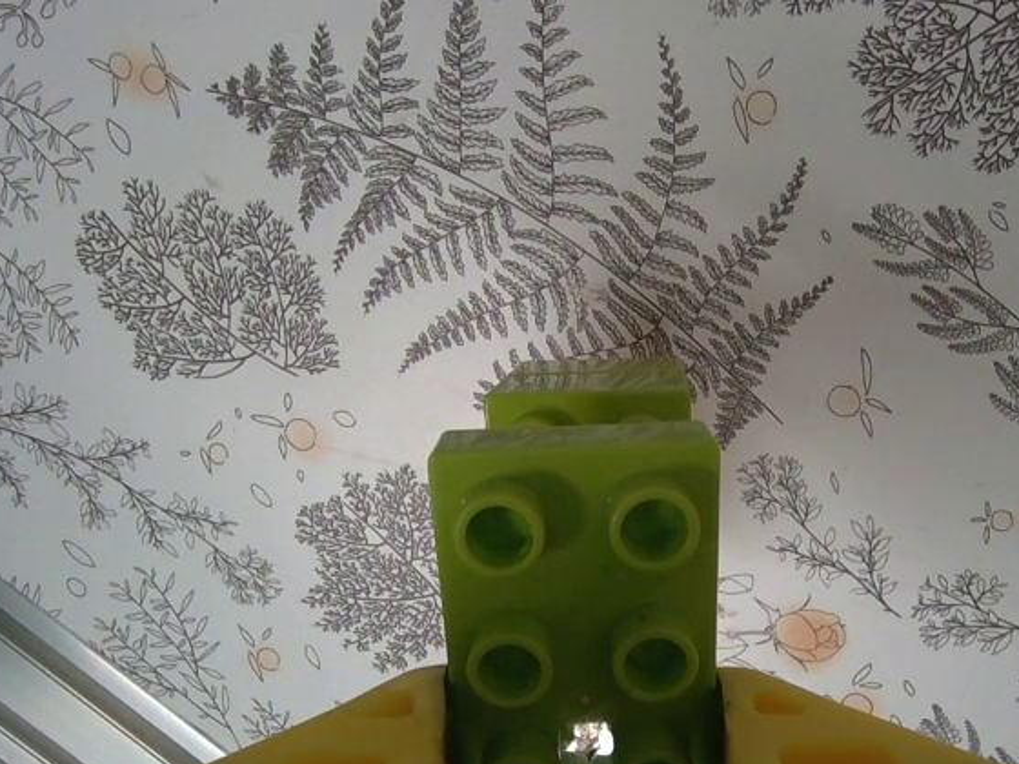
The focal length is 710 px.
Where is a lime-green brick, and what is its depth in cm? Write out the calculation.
Position in the image: (579, 532)
Opposite edges: (448, 655), (714, 643)
Span in the image = √((714 − 448)² + (655 − 643)²) = 266 px
Physical span ≈ 3.1 cm
Depth = focal length × physical span ÷ span in the image = 710 × 3.1 ÷ 266 = 8.3 cm
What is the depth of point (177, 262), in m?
0.187
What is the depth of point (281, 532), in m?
0.203
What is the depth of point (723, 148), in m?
0.167
